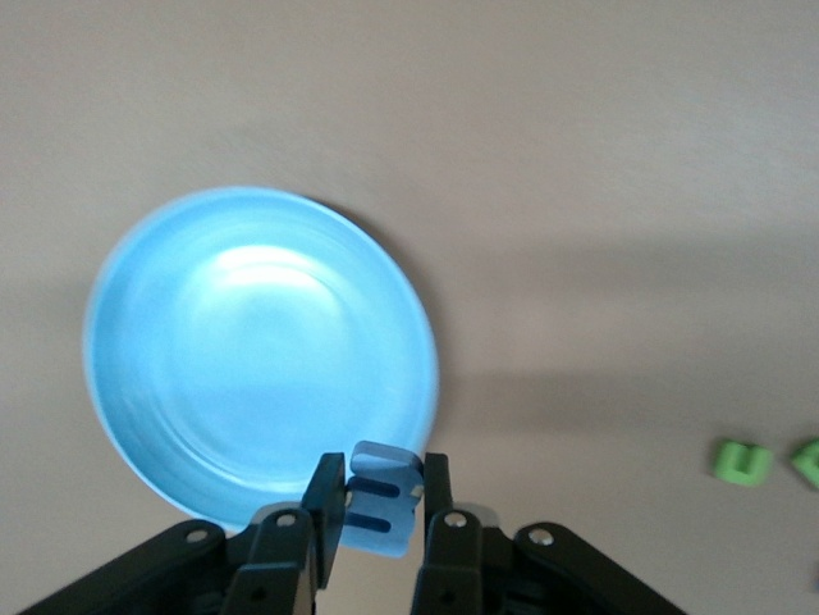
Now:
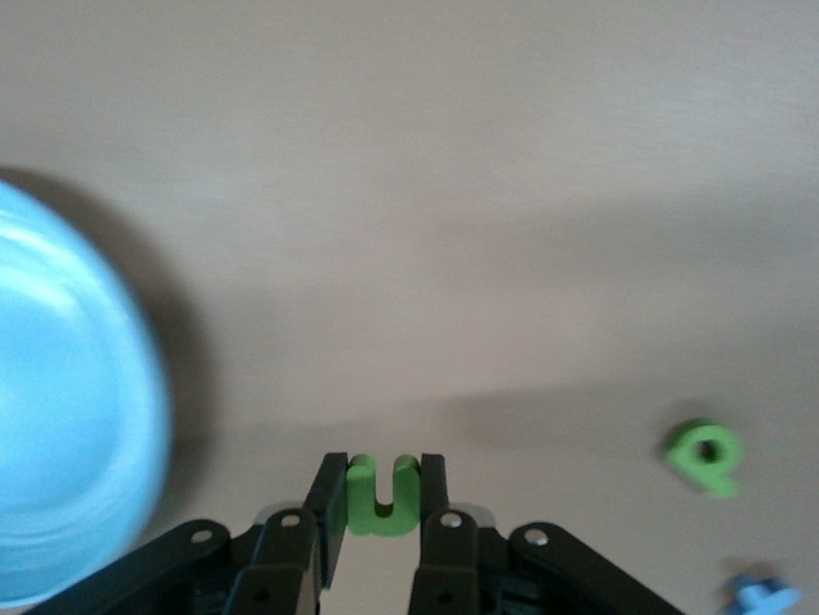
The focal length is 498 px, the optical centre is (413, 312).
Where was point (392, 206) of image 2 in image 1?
[616, 261]
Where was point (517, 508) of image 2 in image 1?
[673, 492]
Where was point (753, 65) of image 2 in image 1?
out of view
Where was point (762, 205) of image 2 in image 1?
out of view
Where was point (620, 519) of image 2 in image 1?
[749, 508]
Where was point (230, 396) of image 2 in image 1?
[467, 390]
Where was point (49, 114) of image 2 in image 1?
[363, 166]
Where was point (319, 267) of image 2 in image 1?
[553, 299]
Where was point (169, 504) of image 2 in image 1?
hidden
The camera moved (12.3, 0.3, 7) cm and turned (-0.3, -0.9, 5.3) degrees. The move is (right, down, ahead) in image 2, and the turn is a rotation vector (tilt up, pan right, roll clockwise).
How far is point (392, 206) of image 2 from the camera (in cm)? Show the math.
Match in image 1: (616, 261)
Lens distortion: small
Without the rotation = (616, 261) rotated by (0.3, 0.9, -5.3) degrees = (620, 239)
Parallax in x = 620 − 392 = 228 px
Pixels from centre = 620 − 413 = 207 px
Depth = (focal length × move right − pixels from centre × move ahead) ÷ parallax = (498 × 12.3 − 207 × 7) ÷ 228 = (6125.4 − 1449) ÷ 228 = 4676.4 ÷ 228 = 20.5 cm
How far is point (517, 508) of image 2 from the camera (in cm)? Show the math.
Match in image 1: (673, 492)
Lens distortion: small
Without the rotation = (673, 492) rotated by (0.3, 0.9, -5.3) degrees = (698, 465)
Parallax in x = 698 − 517 = 181 px
Pixels from centre = 698 − 413 = 285 px
Depth = (focal length × move right − pixels from centre × move ahead) ÷ parallax = (498 × 12.3 − 285 × 7) ÷ 181 = (6125.4 − 1995) ÷ 181 = 4130.4 ÷ 181 = 22.8 cm
